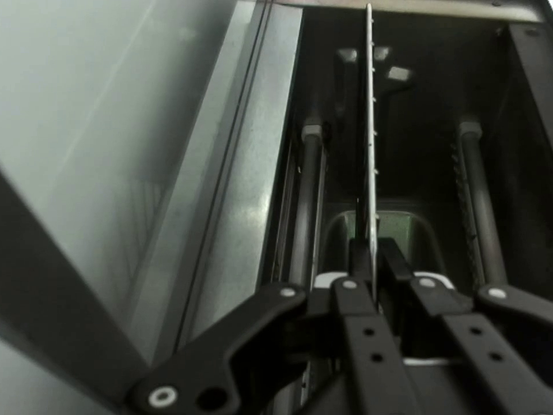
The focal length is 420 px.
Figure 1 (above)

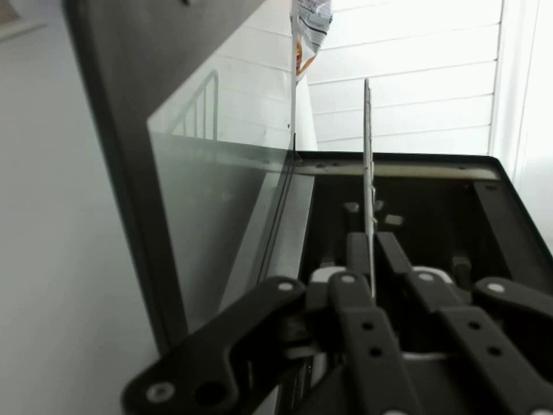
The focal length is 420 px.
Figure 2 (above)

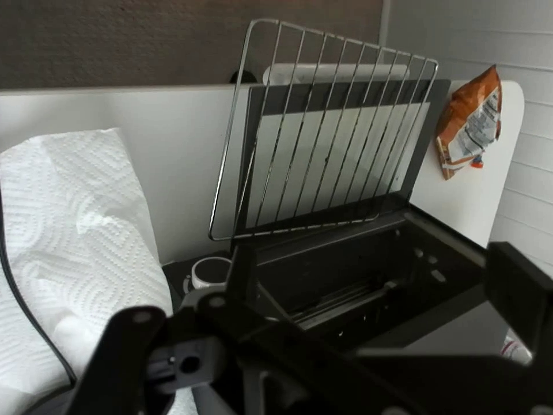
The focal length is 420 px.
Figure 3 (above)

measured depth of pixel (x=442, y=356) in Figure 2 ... 9.6 centimeters
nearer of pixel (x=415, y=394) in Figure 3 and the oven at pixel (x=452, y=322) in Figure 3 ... Pixel (x=415, y=394) in Figure 3
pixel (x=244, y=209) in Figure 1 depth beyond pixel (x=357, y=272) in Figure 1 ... 4.4 centimeters
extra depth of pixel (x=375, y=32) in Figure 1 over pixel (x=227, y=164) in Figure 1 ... 9.2 centimeters
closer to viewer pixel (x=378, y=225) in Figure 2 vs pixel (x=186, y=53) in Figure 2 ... Pixel (x=186, y=53) in Figure 2
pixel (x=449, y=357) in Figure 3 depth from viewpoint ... 9.5 centimeters
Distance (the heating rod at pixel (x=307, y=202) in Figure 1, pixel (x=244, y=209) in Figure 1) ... 13.2 centimeters
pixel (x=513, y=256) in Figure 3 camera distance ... 14.0 centimeters
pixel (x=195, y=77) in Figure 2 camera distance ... 11.9 centimeters
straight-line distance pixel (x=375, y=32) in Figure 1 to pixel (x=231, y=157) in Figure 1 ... 15.6 centimeters
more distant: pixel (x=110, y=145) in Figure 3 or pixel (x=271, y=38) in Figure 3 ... Pixel (x=271, y=38) in Figure 3
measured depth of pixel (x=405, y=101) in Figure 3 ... 46.5 centimeters
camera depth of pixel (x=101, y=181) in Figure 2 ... 16.2 centimeters
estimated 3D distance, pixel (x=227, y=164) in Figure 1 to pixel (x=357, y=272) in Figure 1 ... 8.4 centimeters
